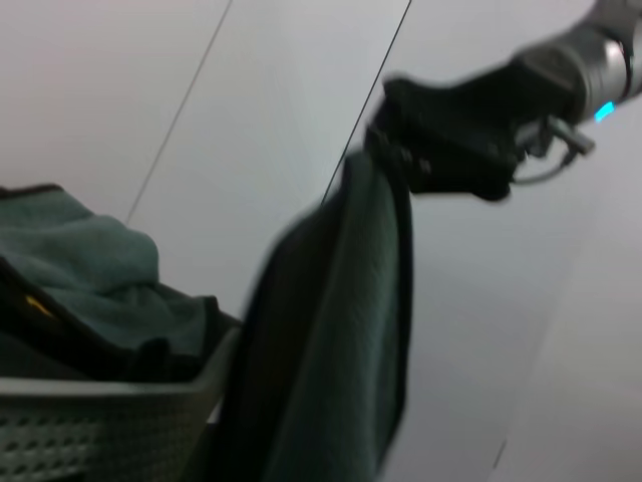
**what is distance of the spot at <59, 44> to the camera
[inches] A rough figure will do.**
19 inches

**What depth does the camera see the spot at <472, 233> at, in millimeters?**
924 millimeters

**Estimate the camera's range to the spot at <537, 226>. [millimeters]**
906 millimeters

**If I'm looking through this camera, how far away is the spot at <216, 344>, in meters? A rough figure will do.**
0.37 meters

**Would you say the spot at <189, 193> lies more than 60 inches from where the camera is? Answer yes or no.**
no

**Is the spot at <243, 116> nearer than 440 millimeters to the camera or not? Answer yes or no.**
no

